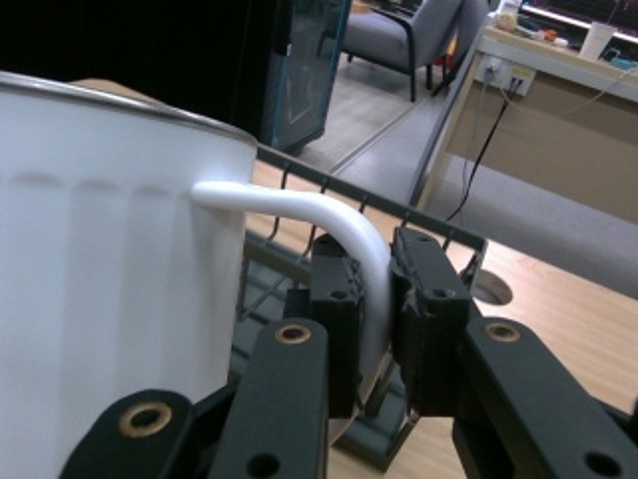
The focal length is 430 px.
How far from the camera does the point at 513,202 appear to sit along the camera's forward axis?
7.264 feet

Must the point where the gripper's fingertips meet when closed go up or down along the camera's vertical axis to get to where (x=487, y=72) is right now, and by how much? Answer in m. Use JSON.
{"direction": "up", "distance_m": 0.536}

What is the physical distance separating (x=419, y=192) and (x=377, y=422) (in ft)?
5.185

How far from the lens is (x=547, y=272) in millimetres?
420

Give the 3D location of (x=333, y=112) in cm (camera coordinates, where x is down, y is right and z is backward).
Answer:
(-79.7, 9.7, -272.5)

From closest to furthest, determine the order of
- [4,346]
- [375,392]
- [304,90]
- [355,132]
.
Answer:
[4,346] → [375,392] → [304,90] → [355,132]

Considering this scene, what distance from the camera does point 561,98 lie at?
4.291 feet

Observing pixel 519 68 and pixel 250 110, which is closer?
pixel 519 68

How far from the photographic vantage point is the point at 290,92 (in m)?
1.715

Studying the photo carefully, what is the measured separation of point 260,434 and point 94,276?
5.6cm

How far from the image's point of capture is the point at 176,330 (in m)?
0.111

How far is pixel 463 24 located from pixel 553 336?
3500mm

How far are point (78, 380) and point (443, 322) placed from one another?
0.078 metres

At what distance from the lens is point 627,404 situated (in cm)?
29.8

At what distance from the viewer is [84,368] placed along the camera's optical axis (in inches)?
3.74

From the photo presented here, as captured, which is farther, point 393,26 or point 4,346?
point 393,26

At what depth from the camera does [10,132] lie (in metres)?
0.079

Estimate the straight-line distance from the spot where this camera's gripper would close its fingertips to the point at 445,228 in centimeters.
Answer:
14.9

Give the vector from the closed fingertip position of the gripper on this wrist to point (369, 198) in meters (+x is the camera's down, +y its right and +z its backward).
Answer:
(-0.034, 0.018, -0.153)

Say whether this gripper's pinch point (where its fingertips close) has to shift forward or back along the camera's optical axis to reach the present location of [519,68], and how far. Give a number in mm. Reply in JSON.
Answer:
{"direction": "forward", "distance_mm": 1195}

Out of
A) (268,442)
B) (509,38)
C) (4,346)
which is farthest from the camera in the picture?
(509,38)

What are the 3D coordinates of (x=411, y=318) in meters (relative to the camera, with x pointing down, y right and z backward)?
(0.015, 0.018, -0.082)

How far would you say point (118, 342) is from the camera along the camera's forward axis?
3.83 inches

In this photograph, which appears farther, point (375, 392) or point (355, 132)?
point (355, 132)

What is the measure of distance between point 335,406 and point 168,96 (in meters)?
1.619

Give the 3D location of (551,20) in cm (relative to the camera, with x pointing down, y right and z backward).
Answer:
(-77.3, 82.2, -149.1)

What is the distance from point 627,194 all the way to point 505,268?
126.4cm
